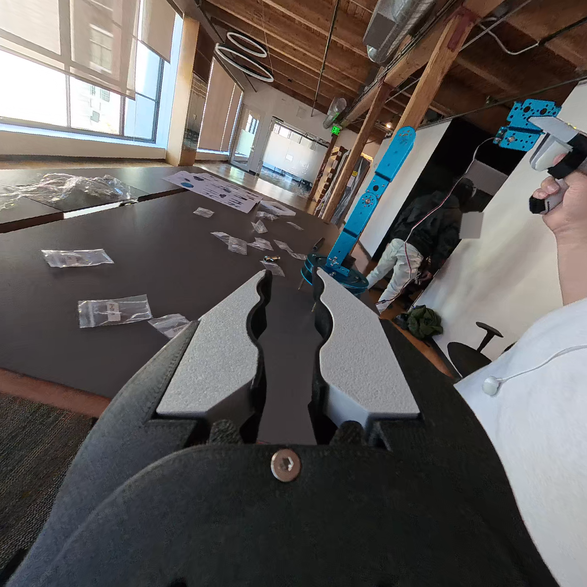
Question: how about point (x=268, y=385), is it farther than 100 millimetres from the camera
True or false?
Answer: True

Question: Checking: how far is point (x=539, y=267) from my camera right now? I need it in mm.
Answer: 2161 millimetres

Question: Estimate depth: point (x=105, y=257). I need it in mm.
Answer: 336 millimetres

